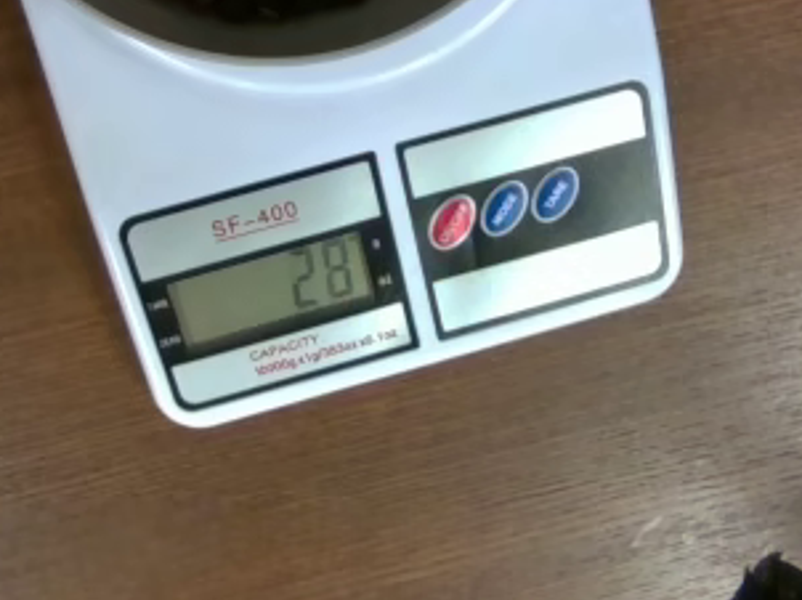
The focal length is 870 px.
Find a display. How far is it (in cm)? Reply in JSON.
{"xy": [309, 280], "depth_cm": 22.9}
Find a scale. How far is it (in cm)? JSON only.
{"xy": [375, 173], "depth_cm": 22.3}
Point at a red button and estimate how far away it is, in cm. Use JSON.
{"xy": [458, 213], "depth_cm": 22.9}
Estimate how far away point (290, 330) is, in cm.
23.2
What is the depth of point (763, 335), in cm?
26.6
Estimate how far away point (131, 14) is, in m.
0.161
